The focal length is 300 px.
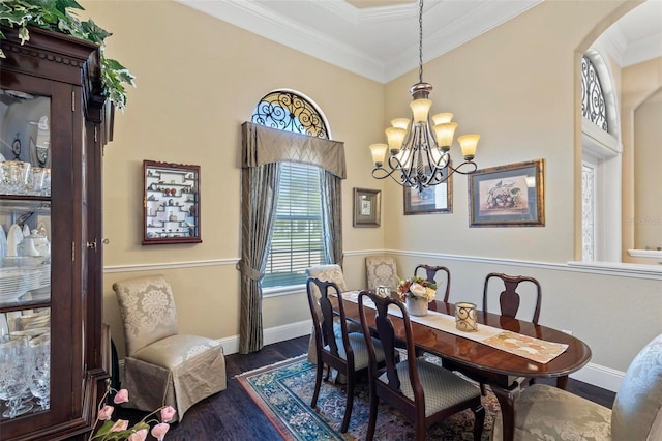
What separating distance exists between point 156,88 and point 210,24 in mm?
960

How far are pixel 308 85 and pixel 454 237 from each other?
2712 millimetres

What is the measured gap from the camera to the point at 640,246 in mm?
3930

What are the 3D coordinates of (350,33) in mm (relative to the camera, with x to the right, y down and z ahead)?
(248, -2416, 3844)

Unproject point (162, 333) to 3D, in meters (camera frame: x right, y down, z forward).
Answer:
(-1.44, 0.97, 2.54)

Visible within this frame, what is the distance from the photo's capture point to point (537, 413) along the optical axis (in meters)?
1.51

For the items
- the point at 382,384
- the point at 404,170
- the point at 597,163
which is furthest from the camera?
the point at 597,163

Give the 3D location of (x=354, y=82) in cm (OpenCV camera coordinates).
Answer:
(34, -202, 436)

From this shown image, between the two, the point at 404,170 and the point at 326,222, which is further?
the point at 326,222

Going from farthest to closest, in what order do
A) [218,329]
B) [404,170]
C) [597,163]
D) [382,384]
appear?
[597,163]
[218,329]
[404,170]
[382,384]

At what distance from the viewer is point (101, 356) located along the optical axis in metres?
1.63

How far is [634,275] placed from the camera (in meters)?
2.44

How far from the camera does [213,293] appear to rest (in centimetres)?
317

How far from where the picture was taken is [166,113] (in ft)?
9.49

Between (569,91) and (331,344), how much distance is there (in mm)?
3138

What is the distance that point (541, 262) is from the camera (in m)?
2.97

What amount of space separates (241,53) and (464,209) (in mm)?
3189

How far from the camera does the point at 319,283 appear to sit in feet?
7.15

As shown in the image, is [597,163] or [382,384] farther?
[597,163]

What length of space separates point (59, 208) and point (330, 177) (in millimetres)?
3216

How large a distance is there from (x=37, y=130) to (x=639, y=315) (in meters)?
3.96

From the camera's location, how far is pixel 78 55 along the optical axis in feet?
3.44

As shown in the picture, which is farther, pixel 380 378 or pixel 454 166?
pixel 454 166
